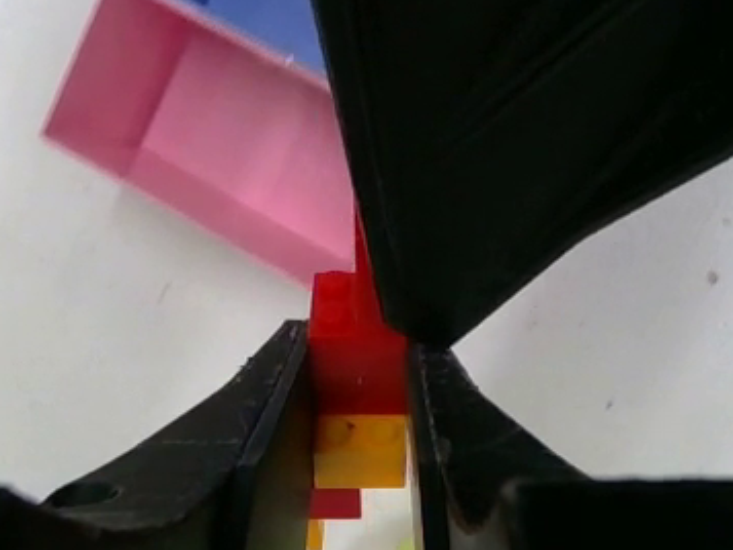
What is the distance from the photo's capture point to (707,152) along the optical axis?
3.66 inches

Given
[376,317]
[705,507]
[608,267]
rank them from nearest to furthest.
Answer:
[705,507] < [376,317] < [608,267]

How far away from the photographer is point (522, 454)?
85 mm

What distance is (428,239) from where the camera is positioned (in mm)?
112

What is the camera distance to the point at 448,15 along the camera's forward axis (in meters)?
0.088

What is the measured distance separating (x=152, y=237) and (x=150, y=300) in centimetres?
3.2

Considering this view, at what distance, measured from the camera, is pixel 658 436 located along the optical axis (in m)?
0.349

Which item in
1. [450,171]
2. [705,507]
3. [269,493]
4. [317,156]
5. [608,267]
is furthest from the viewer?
[317,156]

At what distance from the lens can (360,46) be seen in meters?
0.089

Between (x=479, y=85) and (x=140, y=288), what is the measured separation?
0.334 metres

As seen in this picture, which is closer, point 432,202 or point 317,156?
point 432,202

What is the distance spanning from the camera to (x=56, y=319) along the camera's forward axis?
0.416 metres

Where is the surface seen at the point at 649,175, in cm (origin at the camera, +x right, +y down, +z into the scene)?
(3.5, -1.2, 9.9)

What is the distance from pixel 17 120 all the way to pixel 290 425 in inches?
14.50

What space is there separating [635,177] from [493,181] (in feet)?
0.058

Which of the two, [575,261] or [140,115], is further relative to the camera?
[140,115]

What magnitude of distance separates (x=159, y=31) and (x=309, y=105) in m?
0.073

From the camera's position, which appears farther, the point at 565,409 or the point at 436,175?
the point at 565,409

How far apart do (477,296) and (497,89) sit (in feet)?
0.120

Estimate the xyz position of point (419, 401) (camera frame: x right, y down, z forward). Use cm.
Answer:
(0.7, 1.6, 10.6)

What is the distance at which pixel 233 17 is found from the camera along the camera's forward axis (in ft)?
1.220

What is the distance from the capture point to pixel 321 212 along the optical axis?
37.2cm

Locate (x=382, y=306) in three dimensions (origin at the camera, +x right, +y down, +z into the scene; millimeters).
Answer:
(3, 5, 123)
